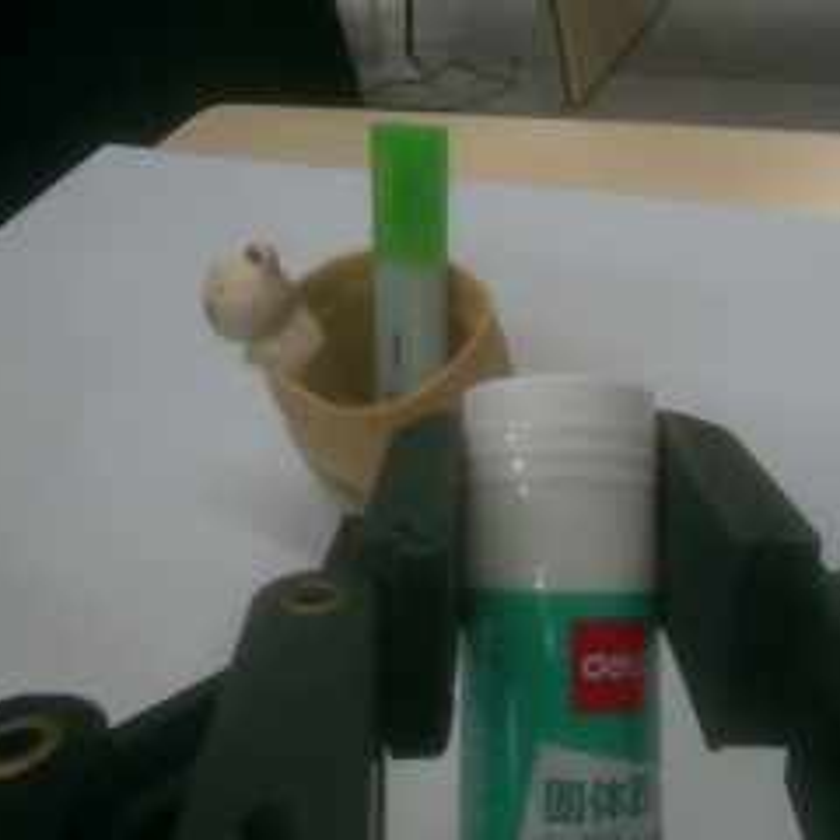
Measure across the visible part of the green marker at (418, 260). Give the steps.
Real span ≈ 1.9 cm
Opposite edges: (376, 262), (446, 260)
Apparent span = sqrt((446 - 376)^2 + (262 - 260)^2) = 70 px
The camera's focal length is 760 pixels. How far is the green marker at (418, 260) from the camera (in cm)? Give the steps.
Distance from the camera = focal length * real span / apparent span = 760 * 1.9 / 70 = 20.6 cm
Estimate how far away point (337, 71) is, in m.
1.347
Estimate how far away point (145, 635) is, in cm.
26.5
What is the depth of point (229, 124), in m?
0.575
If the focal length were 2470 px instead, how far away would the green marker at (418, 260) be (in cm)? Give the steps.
Distance from the camera = focal length * real span / apparent span = 2470 * 1.9 / 70 = 67.0 cm
